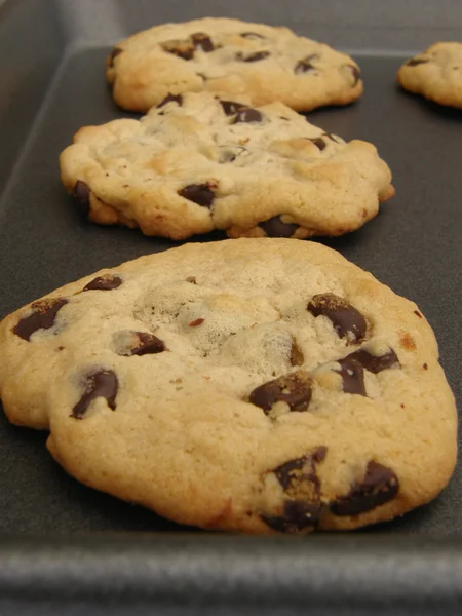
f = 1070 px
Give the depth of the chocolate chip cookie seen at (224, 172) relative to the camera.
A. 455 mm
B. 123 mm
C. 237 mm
C
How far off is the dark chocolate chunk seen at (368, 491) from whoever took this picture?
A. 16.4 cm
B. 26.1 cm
A
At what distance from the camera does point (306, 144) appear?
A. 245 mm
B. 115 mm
A
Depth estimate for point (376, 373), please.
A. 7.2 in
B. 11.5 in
A
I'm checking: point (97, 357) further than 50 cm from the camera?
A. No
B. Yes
A
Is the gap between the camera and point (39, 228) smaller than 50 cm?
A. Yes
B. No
A
